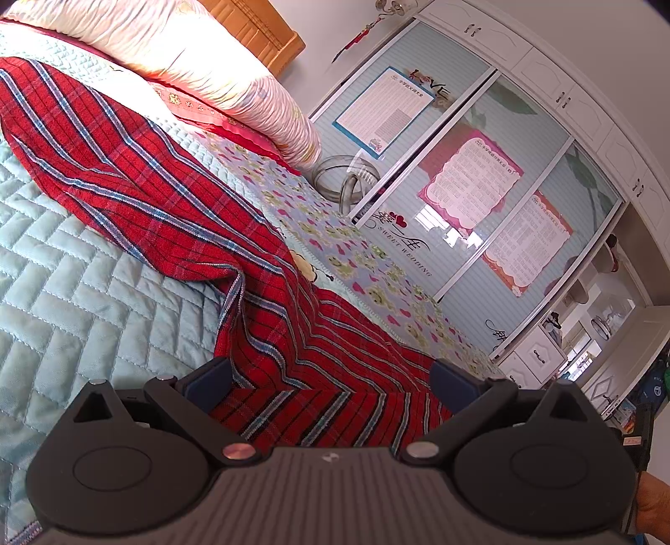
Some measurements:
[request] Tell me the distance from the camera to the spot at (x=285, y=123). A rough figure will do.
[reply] 0.86 m
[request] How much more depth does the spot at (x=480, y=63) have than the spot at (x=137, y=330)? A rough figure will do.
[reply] 1.41 m
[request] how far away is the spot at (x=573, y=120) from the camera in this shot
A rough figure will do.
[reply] 1.40 m
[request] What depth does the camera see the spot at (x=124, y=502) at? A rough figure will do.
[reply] 0.04 m
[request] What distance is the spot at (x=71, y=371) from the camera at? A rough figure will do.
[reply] 0.08 m
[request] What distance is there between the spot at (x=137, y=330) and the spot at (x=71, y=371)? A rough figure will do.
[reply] 0.04 m
